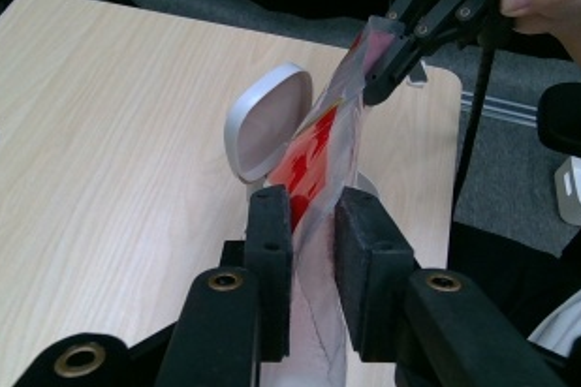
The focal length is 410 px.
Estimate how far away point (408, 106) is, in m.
0.47
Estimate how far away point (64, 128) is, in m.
0.45
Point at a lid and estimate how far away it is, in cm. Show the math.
Pixel: (271, 108)
Opposite edges: (234, 171), (295, 65)
Apparent size = sqrt((295 - 234)**2 + (171 - 65)**2) = 122 px
Actual size ~ 7.7 cm
Depth = focal length * actual size / apparent size = 410 * 7.7 / 122 = 25.9 cm
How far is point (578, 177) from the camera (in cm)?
105.5
